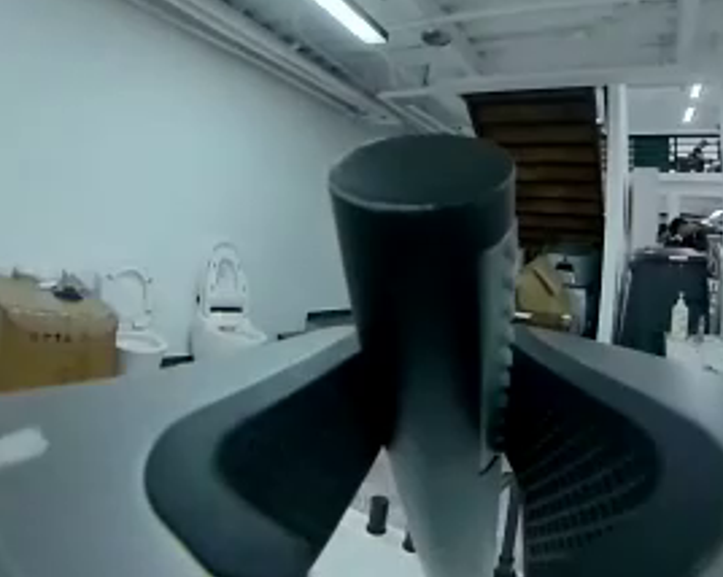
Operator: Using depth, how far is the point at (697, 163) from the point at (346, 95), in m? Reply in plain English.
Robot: Roughly 7.24m in a straight line.
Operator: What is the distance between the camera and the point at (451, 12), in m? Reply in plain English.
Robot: 2.36m.
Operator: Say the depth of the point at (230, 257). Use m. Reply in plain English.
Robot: It's 3.43m away.
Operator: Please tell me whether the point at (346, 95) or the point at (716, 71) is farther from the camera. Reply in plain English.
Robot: The farther one is the point at (346, 95).
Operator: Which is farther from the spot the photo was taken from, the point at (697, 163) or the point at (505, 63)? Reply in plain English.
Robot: The point at (697, 163) is the farther one.
